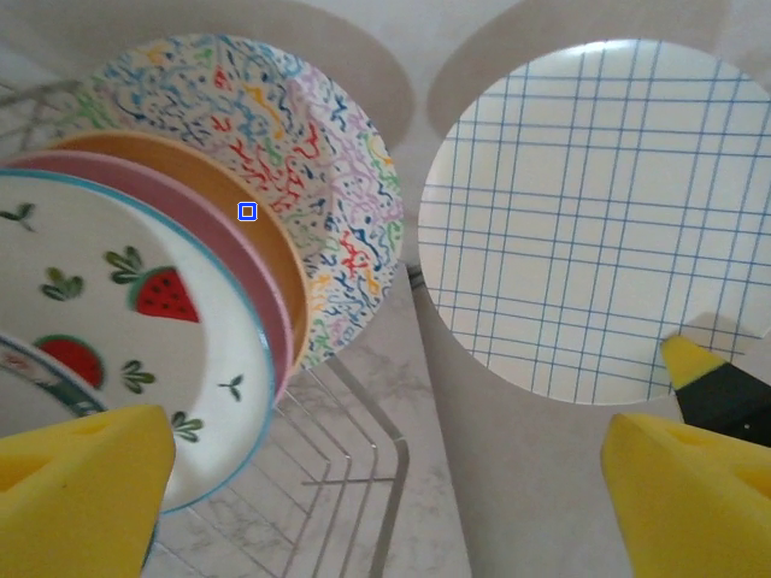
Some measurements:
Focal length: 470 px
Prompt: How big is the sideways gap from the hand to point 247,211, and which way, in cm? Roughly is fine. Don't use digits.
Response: eight centimetres left

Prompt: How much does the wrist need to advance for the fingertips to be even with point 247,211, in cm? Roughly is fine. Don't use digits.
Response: seventeen centimetres

